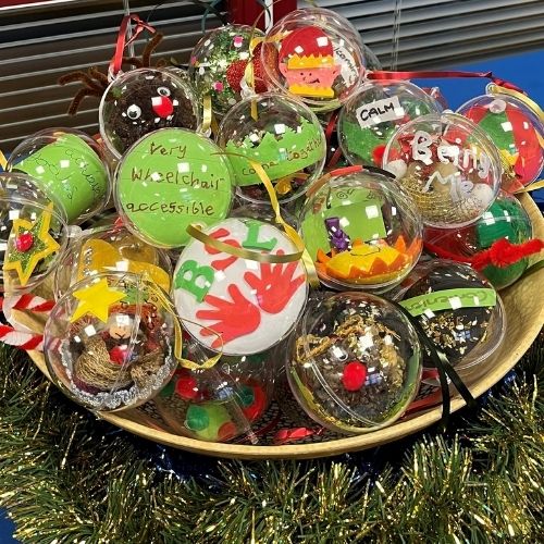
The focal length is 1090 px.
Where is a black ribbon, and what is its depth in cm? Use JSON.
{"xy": [441, 368], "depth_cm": 65.8}
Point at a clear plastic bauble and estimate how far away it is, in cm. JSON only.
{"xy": [354, 362], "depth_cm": 63.9}
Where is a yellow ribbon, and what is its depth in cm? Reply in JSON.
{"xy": [257, 255], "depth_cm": 62.6}
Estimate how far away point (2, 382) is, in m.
0.745
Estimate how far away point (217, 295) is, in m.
0.633
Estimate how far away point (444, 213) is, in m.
0.718
